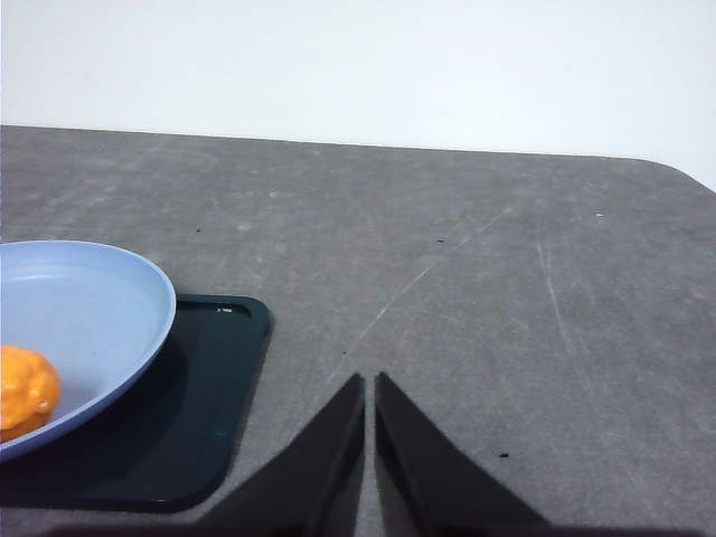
### Could you estimate how far the plate near 78,324 is from the camera in centimetres? A rough figure will do. Format: JSON
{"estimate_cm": 32}

### How far is point 330,493 from where the picture was taken in centimetres? A rough figure will do. Format: JSON
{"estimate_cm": 7}

### Is the corn near 25,392 farther from the camera than the flat black tray near 190,414, or is it the other way around? Format: JSON
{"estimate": "flat black tray"}

### Tell me the distance from the camera to point 416,48. Answer in centimetres. A rough figure will do. Format: JSON
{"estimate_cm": 66}

